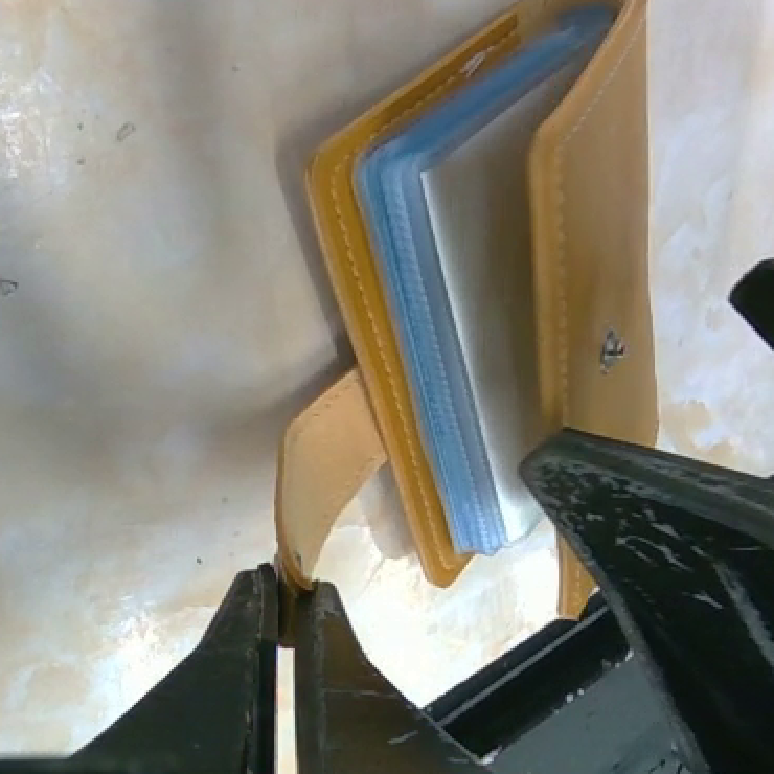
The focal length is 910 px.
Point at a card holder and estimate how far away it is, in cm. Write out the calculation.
Location: (408, 408)
Endpoints: (460, 44), (467, 561)
Span in the image = sqrt((467 - 460)^2 + (561 - 44)^2) = 517 px
Real span: about 9.9 cm
Depth = focal length * real span / span in the image = 910 * 9.9 / 517 = 17.4 cm
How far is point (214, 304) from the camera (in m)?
0.152
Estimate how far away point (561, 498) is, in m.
0.147
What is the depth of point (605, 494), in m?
0.140
